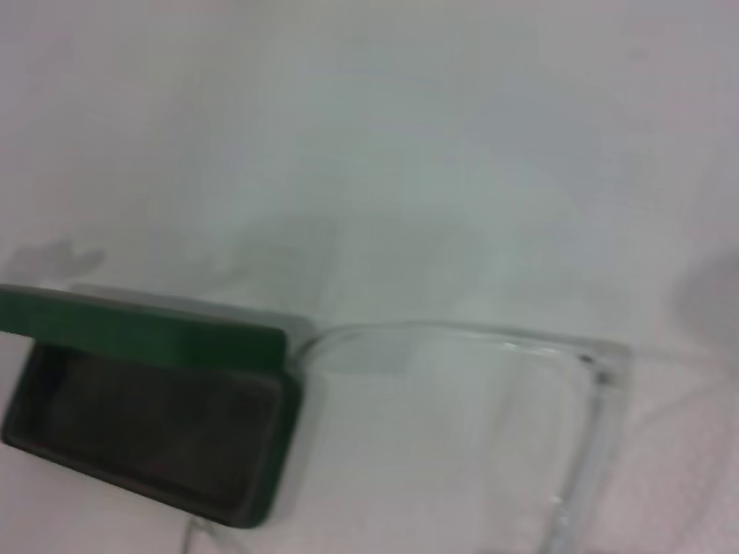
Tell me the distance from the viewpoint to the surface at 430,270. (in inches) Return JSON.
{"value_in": 11.6}
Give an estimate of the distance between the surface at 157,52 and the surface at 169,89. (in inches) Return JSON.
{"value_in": 1.4}
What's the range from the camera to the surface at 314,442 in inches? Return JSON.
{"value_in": 11.3}
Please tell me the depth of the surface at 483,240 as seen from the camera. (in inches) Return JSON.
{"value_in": 11.4}
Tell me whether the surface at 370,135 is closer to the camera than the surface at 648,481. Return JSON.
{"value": false}
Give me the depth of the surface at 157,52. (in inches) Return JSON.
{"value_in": 17.1}
